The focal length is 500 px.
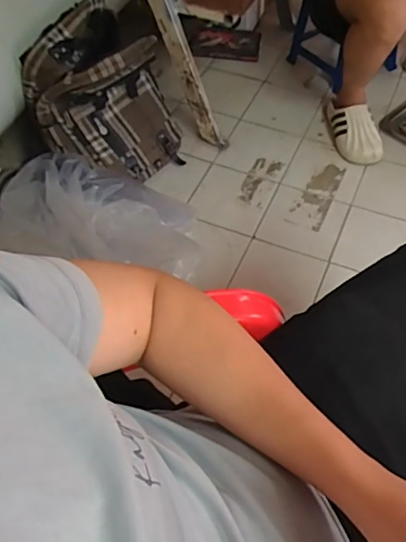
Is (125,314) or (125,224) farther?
(125,224)

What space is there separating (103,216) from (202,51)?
836mm

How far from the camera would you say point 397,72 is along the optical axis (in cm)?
150.1

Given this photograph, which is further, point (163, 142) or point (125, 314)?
point (163, 142)

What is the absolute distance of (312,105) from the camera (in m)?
1.44

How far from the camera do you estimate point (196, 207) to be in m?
1.24

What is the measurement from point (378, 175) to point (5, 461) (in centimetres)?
124.5

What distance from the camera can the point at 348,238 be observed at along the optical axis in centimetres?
119.1

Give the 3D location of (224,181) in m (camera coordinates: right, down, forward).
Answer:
(0.057, -0.230, 1.295)

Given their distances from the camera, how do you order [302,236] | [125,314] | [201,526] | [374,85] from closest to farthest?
[201,526] → [125,314] → [302,236] → [374,85]

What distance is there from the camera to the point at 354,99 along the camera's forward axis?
128.3 cm

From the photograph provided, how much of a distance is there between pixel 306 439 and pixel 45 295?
7.53 inches

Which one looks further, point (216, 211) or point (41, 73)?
point (216, 211)

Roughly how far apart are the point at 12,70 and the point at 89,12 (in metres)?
0.20

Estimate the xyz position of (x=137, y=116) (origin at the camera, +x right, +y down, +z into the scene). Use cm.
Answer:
(-15.3, -36.8, 121.5)

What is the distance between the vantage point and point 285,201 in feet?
4.14

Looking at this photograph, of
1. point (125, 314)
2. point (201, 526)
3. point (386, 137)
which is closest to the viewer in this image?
point (201, 526)

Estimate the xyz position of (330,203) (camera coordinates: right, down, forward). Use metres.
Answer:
(0.328, -0.175, 1.261)

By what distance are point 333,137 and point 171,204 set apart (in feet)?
1.67

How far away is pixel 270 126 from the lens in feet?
4.60

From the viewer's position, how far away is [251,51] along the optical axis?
1.52 meters

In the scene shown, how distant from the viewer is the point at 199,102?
1263mm

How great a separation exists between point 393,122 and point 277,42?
0.47 metres
